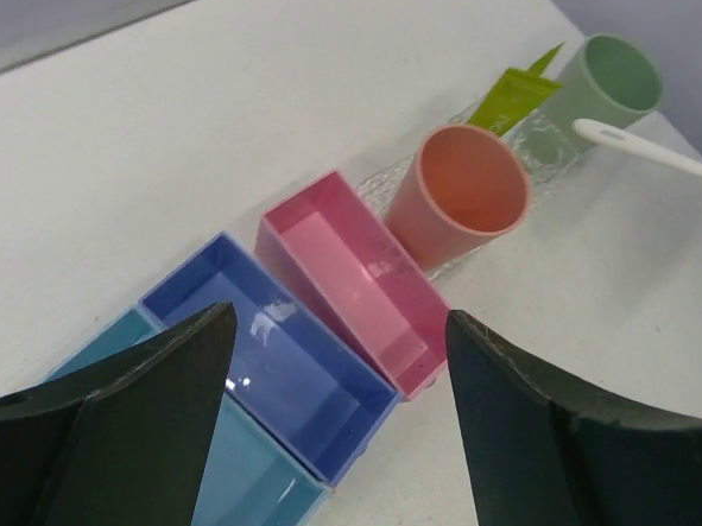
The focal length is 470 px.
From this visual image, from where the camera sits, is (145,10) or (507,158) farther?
(145,10)

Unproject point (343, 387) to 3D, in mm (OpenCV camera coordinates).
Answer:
(-6, 100, 375)

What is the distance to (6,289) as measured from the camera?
336 millimetres

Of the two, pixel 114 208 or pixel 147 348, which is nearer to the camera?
pixel 147 348

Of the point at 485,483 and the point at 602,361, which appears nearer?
the point at 485,483

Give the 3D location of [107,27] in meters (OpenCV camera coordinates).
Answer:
(-0.230, -0.222, 0.437)

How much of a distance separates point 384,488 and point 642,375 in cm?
29.3

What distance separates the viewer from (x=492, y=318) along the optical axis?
43.9 cm

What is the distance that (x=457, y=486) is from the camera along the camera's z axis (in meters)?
0.377

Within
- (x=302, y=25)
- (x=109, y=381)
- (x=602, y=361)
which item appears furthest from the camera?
(x=302, y=25)

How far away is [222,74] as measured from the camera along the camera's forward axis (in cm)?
44.9

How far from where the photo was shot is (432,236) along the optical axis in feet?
1.076

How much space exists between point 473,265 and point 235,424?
0.260 metres

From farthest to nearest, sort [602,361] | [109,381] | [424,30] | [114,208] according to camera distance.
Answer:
[424,30]
[602,361]
[114,208]
[109,381]

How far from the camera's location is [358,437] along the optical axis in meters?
0.306

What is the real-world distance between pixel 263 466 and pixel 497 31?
55.9cm

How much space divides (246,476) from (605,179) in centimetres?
49.8

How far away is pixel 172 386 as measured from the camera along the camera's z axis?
102 mm

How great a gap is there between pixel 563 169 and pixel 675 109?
10.99 inches

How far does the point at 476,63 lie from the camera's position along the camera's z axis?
55.1cm

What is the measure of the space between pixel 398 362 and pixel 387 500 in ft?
0.349

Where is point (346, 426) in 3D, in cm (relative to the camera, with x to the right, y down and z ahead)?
(-0.4, 12.5, 35.6)

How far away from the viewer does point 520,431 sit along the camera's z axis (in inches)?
3.16
